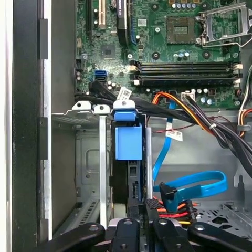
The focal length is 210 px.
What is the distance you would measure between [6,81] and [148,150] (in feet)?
0.929

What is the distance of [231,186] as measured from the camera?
315 millimetres

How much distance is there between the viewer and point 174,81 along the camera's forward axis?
0.918 feet

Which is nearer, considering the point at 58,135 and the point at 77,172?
the point at 58,135

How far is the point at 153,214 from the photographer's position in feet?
0.432

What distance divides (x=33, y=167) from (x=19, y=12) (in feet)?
0.375

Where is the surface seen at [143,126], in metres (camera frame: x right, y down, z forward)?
(0.014, 0.001, 0.175)

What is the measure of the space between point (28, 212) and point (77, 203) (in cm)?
17.6

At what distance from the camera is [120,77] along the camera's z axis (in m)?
0.309

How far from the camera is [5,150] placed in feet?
1.085

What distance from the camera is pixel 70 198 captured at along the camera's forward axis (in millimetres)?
272

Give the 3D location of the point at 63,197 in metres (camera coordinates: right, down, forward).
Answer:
(-0.073, 0.083, 0.243)

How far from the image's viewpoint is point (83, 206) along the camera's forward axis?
1.011ft

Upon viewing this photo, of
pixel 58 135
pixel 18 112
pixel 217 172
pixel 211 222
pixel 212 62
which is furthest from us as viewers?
pixel 212 62

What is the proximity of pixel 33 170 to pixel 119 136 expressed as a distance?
0.068 m

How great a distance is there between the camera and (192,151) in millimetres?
320

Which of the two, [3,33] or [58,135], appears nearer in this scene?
[58,135]

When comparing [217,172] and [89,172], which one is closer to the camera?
[217,172]

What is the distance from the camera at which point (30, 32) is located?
154mm

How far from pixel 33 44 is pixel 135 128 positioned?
0.099 meters

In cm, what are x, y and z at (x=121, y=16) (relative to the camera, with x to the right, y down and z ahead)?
(-0.5, -12.8, 24.4)

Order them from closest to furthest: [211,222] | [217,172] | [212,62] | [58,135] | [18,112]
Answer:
[18,112] → [217,172] → [58,135] → [211,222] → [212,62]

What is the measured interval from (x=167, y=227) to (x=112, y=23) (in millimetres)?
293
